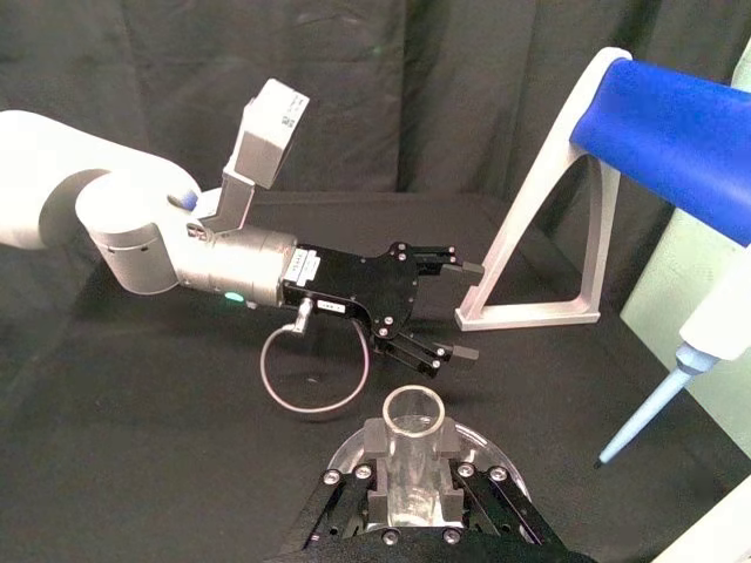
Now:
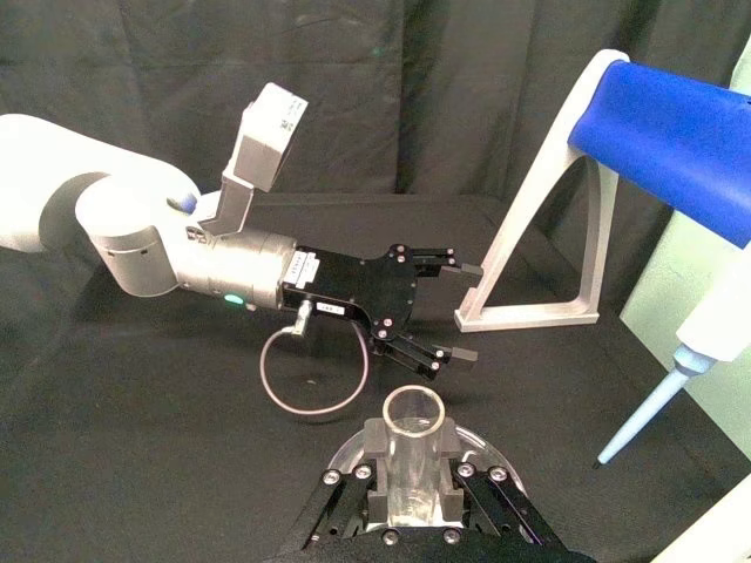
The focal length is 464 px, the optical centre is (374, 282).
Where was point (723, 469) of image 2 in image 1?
[724, 469]
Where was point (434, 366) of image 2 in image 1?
[435, 364]
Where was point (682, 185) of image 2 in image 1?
[684, 184]
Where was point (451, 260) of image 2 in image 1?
[452, 259]
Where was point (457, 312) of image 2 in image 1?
[457, 311]
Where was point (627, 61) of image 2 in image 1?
[629, 59]
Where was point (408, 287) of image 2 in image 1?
[410, 286]
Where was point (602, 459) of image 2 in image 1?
[603, 458]
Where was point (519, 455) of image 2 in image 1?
[520, 454]
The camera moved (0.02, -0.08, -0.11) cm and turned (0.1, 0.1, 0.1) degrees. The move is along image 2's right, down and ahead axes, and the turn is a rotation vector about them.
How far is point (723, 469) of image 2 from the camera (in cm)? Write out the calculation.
Match in image 1: (724, 469)
Lens distortion: small
With the camera's turn undone = (724, 469) rotated by (-0.1, -0.1, -0.1) degrees = (723, 469)
Parallax in x = 723 - 723 = 0 px, too small to triangulate
Depth ≈ 38.2 cm
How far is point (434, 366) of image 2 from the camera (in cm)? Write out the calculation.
Match in image 1: (435, 364)
Lens distortion: small
With the camera's turn undone = (435, 364) rotated by (-0.1, -0.1, -0.1) degrees = (434, 365)
Parallax in y = 365 - 366 = -1 px, too small to triangulate
Depth ≈ 32.7 cm
